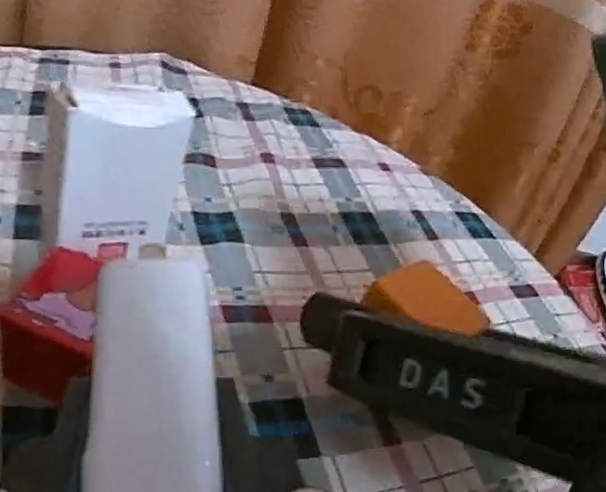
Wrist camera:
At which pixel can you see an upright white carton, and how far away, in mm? (115, 166), 171 mm
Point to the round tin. No round tin in view, so I can't say.
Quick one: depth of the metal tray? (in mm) I can't spot any metal tray.
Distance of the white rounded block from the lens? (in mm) 91 mm.
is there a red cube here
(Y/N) Y.
